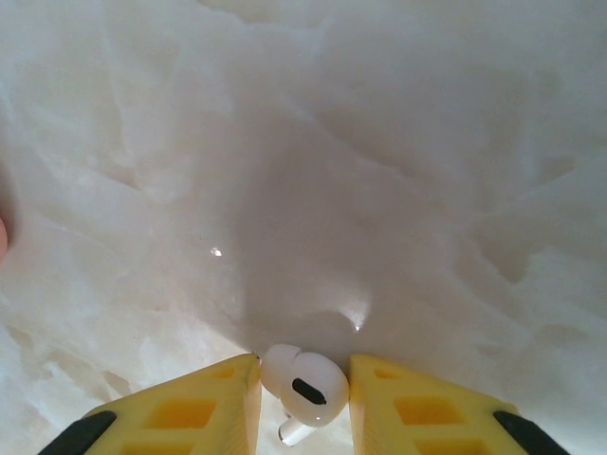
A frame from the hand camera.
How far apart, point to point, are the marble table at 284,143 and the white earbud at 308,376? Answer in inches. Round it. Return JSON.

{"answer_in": 2}

